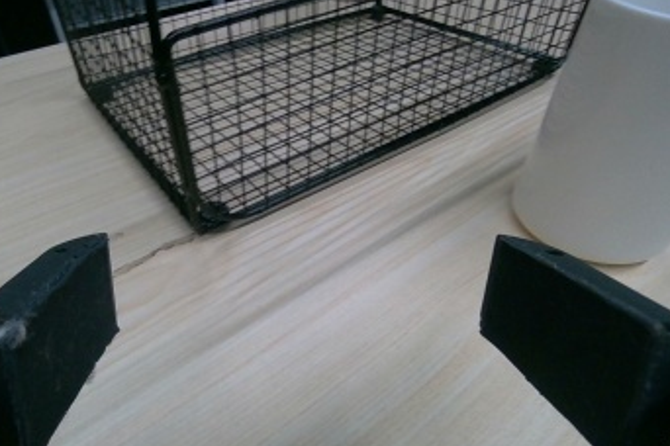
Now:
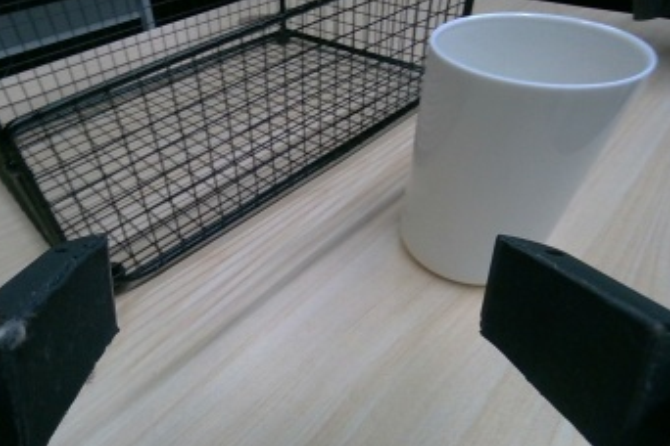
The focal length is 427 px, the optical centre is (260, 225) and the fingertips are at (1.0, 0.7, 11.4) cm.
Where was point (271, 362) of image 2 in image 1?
[378, 310]
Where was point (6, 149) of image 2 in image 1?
[161, 59]
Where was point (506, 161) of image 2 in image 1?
out of view
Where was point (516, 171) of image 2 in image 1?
out of view
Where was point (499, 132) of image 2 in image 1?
out of view
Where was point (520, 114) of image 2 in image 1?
out of view
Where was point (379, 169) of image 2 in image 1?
[484, 144]
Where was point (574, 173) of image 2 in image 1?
out of view
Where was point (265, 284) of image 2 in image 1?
[370, 238]
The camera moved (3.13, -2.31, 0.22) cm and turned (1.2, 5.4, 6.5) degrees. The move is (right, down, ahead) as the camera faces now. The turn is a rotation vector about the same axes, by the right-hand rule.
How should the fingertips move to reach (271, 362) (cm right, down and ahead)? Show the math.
Match in image 1: (378, 310)
Lens distortion: small
Without the rotation = (378, 310) rotated by (-1.2, -5.4, -6.5) degrees = (345, 306)
Shift in x = 345 - 271 = 74 px
Pixels from centre = 345 - 260 = 85 px
Depth = (focal length × move right - pixels from centre × move ahead) / shift = (427 × 3.13 - 85 × 0.22) / 74 = (1336.51 - 18.7) / 74 = 1317.81 / 74 = 17.8 cm
Right of the camera = (x - centre x) × depth / focal length = (271 - 260) × 17.8 / 427 = 0.5 cm
Down from the camera = (y - centre y) × depth / focal length = (362 - 225) × 17.8 / 427 = 5.7 cm
From the fingertips = (right, down, depth) - fingertips = (0.5, 5.7, 17.8) - (1.0, 0.7, 11.4) = (-0.5, 5.0, 6.4) cm
Between the fingers? no
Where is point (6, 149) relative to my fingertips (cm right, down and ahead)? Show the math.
Match in image 1: (161, 59)
Lens distortion: small
Without the rotation = (161, 59) rotated by (-1.2, -5.4, -6.5) degrees = (100, 79)
Shift in x = 100 - 6 = 94 px
Pixels from centre = 100 - 260 = -160 px
Depth = (focal length × move right - pixels from centre × move ahead) / shift = (427 × 3.13 - (-160) × 0.22) / 94 = (1336.51 - (-35.2)) / 94 = 1371.71 / 94 = 14.6 cm
Right of the camera = (x - centre x) × depth / focal length = (6 - 260) × 14.6 / 427 = -8.7 cm
Down from the camera = (y - centre y) × depth / focal length = (149 - 225) × 14.6 / 427 = -2.6 cm
From the fingertips = (right, down, depth) - fingertips = (-8.7, -2.6, 14.6) - (1.0, 0.7, 11.4) = (-9.7, -3.3, 3.2) cm
Between the fingers? no
